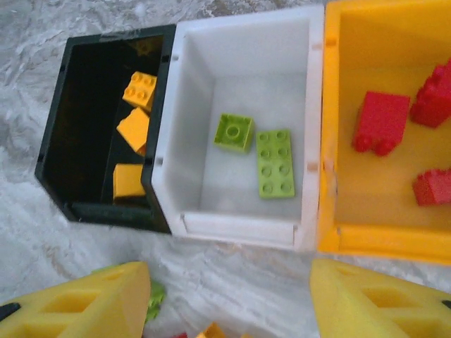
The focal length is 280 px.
<question>At the same distance, could all of the lime-green brick at (x=276, y=181) be captured in a frame sized to just contain the white bin at (x=251, y=65)? Return JSON.</question>
<answer>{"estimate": "yes"}</answer>
<question>If a scanner swept across the photo starting from its left edge, which would it reach first, the orange-yellow brick at (x=138, y=93) or the lime-green brick at (x=276, y=181)? Return JSON.</question>
<answer>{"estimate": "the orange-yellow brick"}</answer>
<question>Reading the image line by line, starting at the top like a page of text, which of the orange-yellow brick at (x=138, y=93) or the lime-green brick at (x=276, y=181) comes earlier? Return JSON.</question>
<answer>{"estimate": "the orange-yellow brick"}</answer>
<question>For the slowest grab of the orange-yellow brick at (x=138, y=93), should the gripper parked at the right or left edge of the picture be used? Return JSON.</question>
<answer>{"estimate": "right"}</answer>
